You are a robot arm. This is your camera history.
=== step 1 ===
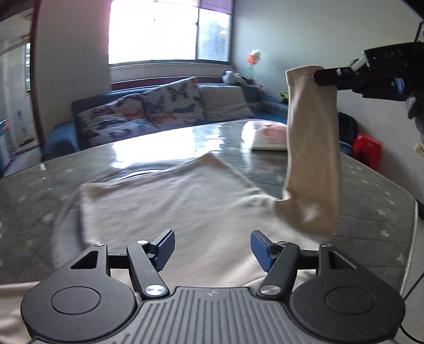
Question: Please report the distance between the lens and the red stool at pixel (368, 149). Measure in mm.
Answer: Close to 1418 mm.

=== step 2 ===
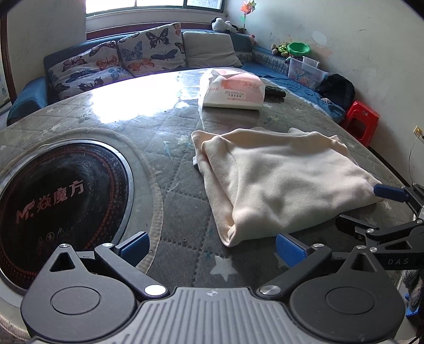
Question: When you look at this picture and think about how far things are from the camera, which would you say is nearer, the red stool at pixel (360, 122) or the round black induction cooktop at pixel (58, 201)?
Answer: The round black induction cooktop.

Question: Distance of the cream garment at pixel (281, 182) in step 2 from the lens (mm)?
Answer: 205 mm, roughly.

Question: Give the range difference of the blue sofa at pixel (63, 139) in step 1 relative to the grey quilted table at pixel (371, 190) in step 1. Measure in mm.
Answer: Approximately 546 mm.

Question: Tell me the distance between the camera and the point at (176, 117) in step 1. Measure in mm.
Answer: About 1798 mm.

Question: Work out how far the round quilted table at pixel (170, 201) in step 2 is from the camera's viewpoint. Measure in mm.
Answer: It's about 205 mm away.

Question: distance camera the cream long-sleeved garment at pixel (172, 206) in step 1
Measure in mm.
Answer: Its depth is about 285 mm.

